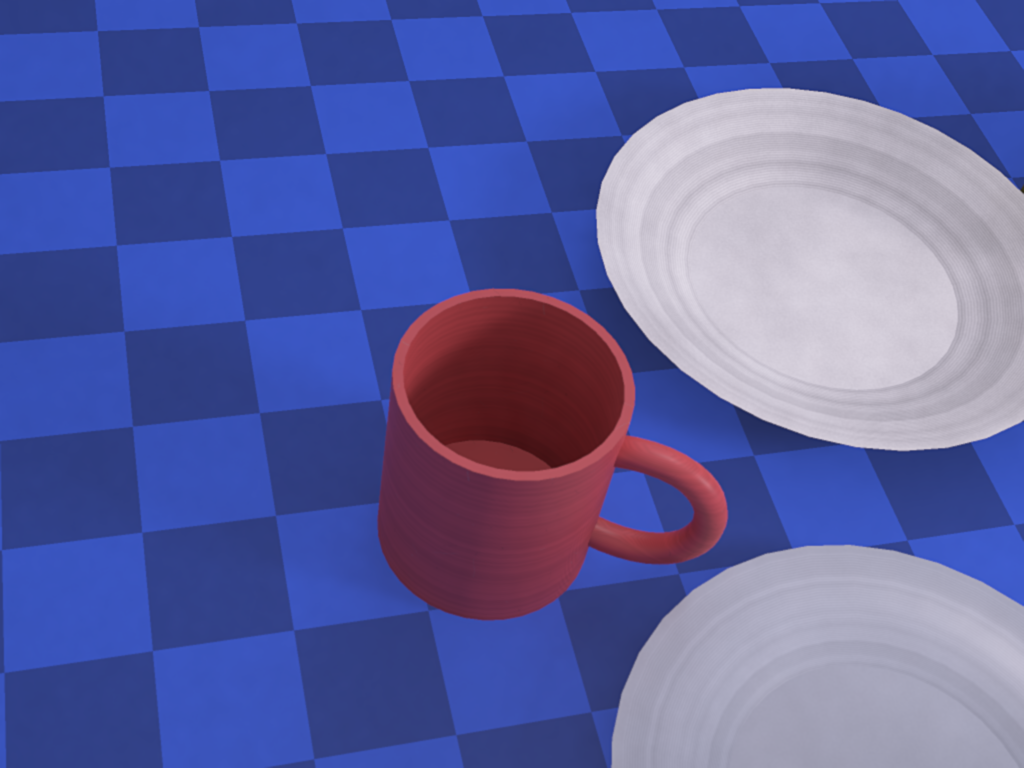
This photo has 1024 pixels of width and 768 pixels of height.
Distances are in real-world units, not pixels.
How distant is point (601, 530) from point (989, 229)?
0.767 feet

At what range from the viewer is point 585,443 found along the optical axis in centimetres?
43.8

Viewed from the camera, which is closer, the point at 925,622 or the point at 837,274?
the point at 925,622

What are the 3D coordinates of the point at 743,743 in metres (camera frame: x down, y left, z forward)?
(0.108, -0.069, 0.411)

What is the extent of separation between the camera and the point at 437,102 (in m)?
0.581

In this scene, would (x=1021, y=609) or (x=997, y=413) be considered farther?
(x=997, y=413)

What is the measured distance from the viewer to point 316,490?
17.80 inches

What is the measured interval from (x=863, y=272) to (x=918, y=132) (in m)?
0.076

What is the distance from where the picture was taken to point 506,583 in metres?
0.413

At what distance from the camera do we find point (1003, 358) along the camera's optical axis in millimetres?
513

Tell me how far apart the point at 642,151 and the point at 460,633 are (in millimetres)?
219

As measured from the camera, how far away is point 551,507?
38.4 cm

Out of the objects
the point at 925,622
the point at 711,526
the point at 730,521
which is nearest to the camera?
the point at 711,526

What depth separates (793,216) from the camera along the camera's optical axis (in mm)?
559

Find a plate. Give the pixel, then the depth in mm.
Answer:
(824, 266), 544 mm

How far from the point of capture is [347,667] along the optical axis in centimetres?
41.4

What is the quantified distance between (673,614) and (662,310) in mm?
127

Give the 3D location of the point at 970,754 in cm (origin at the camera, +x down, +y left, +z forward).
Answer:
(11.3, -14.0, 41.9)
